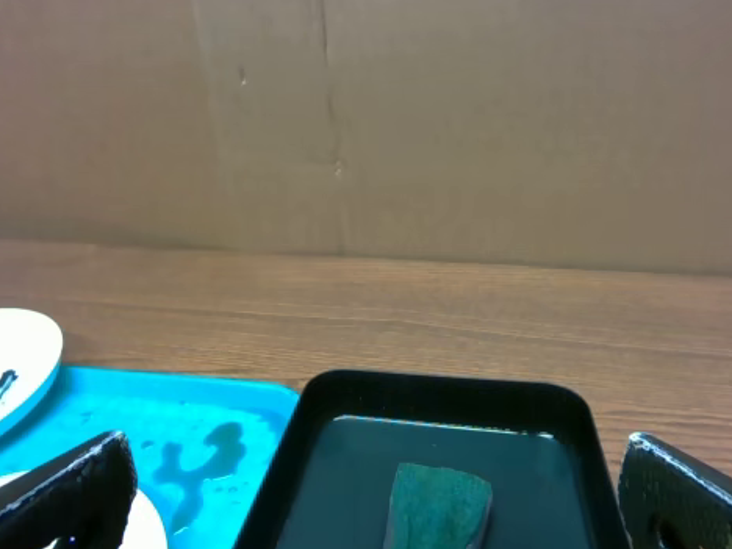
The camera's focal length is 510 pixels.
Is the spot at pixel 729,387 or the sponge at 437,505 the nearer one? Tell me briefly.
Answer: The sponge at 437,505, it seems.
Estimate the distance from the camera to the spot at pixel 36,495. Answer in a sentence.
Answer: Its depth is about 7.0 cm.
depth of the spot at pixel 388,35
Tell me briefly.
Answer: Approximately 52.5 cm.
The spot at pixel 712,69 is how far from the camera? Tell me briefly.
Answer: 47.3 cm.
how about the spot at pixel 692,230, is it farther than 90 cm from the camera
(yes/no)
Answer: no
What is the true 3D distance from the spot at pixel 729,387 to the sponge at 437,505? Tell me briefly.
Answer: Estimated: 27.8 cm.
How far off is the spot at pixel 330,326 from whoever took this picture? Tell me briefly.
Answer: 50.4 cm, roughly.
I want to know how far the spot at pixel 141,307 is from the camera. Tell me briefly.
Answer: Roughly 56.0 cm from the viewpoint.
